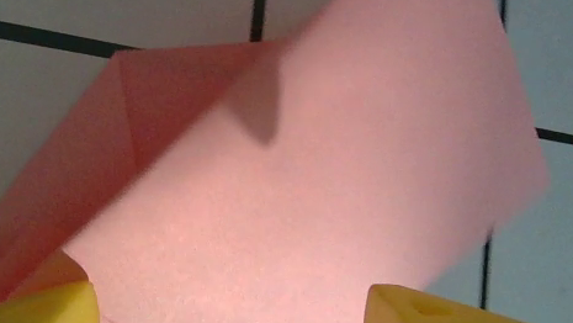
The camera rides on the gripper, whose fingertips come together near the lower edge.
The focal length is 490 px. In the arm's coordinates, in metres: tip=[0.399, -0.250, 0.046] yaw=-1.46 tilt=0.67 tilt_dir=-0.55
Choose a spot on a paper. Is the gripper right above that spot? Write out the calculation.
Paper: pixel (232, 189)
Going straight down, the gripper lands at: (173, 271)
Gap right in the picture: about 0.016 m
Gap up in the picture: about 0.020 m
Picture right, in the arm's axes = (cos(yaw), sin(yaw)) = (cos(-1.46), sin(-1.46)) = (0.111, -0.994)
Picture up, in the arm's axes = (-sin(yaw), cos(yaw)) = (0.994, 0.111)
Move = gap right * picture right + gap up * picture up = 0.016 * (0.111, -0.994) + 0.020 * (0.994, 0.111) = (0.022, -0.014) m
Target = tip + move = (0.399, -0.250) + (0.022, -0.014) = (0.421, -0.264) m
Length of the move = sqrt(0.022^2 + (-0.014)^2) = 0.026 m
Lined up (within 0.02 m)? 0.026 >= 0.02, so no
